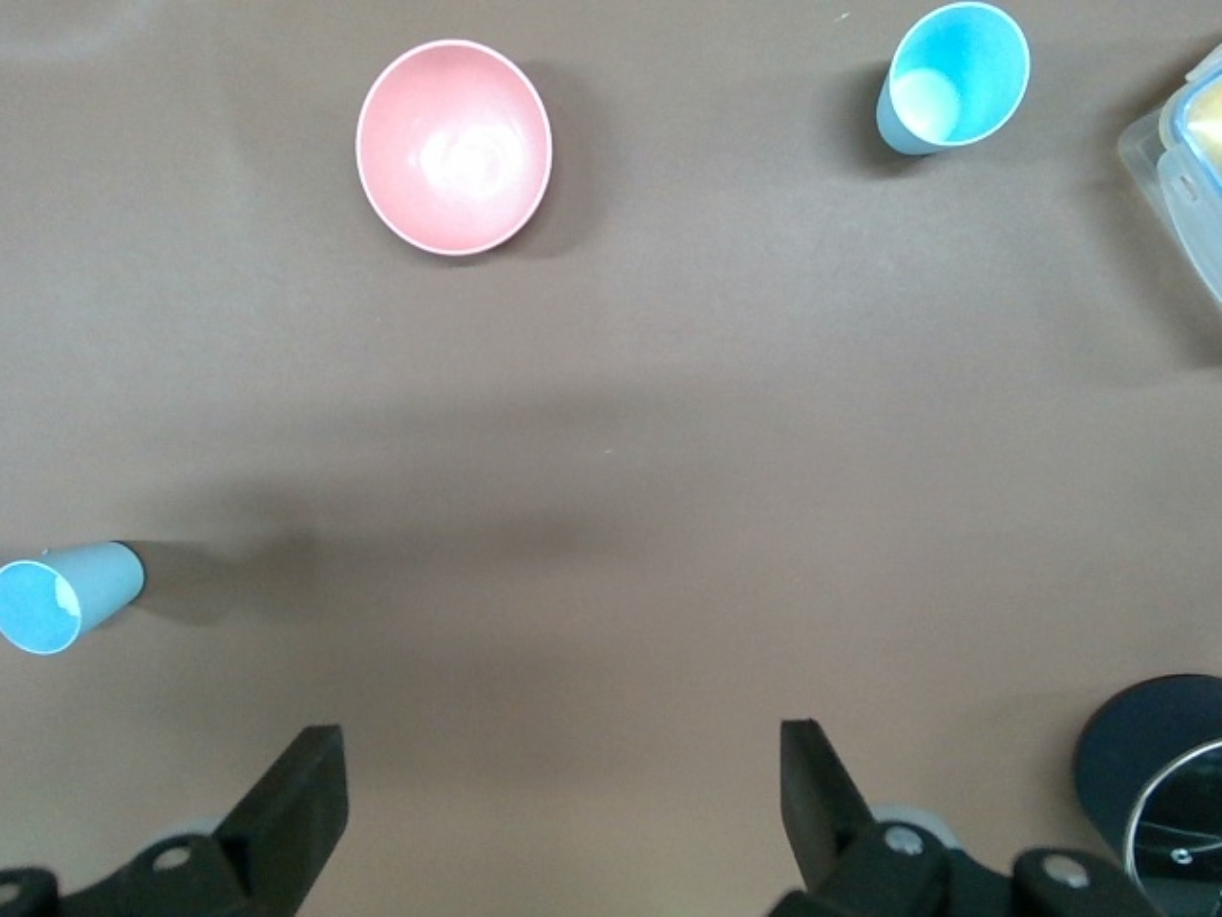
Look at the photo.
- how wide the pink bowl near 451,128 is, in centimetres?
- 13.1 cm.
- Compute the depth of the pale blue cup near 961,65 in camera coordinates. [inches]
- 18.5 in.
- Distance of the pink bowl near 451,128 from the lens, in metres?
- 0.520 m.
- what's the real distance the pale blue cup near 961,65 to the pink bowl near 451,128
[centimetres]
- 34.2 cm.
